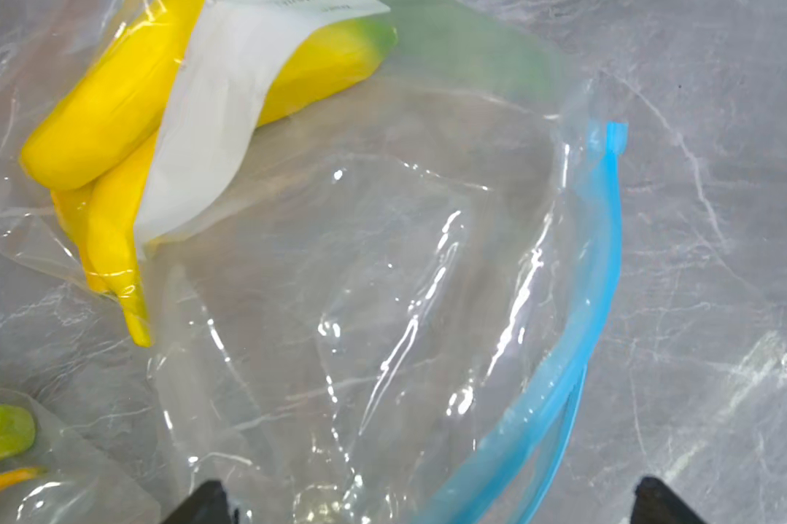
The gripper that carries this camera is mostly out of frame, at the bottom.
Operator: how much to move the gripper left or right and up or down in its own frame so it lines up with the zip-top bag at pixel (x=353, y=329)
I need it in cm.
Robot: 3.8 centimetres to the left, 5.5 centimetres down
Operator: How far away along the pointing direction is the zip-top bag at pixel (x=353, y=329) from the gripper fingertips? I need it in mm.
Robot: 122 millimetres
